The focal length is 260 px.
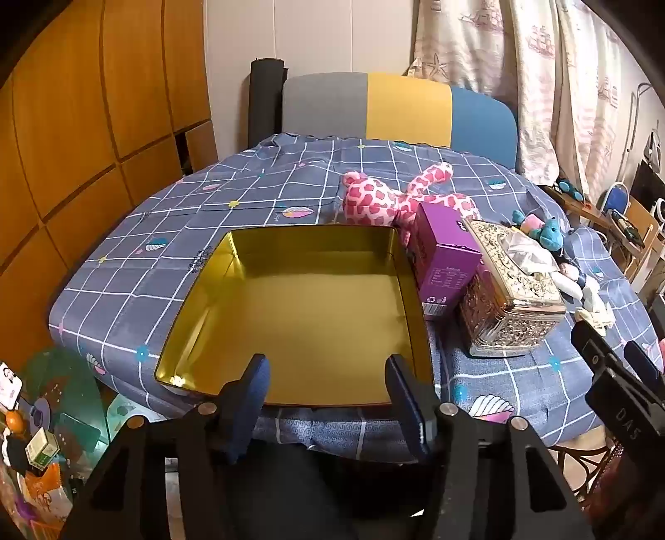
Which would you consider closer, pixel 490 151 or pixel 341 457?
pixel 341 457

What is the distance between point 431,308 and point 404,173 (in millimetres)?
559

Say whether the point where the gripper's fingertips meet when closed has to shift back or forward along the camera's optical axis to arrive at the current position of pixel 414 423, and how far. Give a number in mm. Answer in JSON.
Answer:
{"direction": "back", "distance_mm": 58}

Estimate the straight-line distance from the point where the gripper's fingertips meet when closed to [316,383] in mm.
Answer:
146

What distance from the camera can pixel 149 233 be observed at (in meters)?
0.509

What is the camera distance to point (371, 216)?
1.276 ft

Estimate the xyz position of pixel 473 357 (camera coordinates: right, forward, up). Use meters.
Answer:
(0.181, 0.270, -0.083)

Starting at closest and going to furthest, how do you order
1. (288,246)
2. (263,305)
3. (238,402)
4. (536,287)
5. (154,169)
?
(238,402) → (536,287) → (263,305) → (288,246) → (154,169)

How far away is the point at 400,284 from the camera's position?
1.177 ft

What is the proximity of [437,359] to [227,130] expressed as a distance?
153.7 centimetres

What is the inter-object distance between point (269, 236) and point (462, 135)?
101.3 centimetres

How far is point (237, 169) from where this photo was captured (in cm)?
75.7

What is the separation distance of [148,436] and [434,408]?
0.311 feet

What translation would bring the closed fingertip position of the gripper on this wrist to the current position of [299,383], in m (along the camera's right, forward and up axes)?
(-0.029, 0.130, -0.065)

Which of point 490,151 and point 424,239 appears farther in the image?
point 490,151

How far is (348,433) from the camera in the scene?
234 mm

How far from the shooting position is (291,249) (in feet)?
1.368

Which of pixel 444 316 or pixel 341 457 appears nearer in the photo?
pixel 341 457

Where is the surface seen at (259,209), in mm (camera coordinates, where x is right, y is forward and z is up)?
(-148, 537, 179)

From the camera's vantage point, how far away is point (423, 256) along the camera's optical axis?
274 mm

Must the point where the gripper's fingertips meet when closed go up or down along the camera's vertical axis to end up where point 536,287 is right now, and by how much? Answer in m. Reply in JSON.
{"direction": "up", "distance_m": 0.038}

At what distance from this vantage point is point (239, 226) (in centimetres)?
49.3

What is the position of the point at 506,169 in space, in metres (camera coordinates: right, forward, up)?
(0.713, 0.743, 0.480)

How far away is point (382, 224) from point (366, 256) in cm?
5.9

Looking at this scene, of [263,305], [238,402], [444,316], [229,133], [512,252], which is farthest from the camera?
[229,133]

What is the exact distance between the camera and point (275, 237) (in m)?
0.406

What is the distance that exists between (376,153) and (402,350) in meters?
0.716
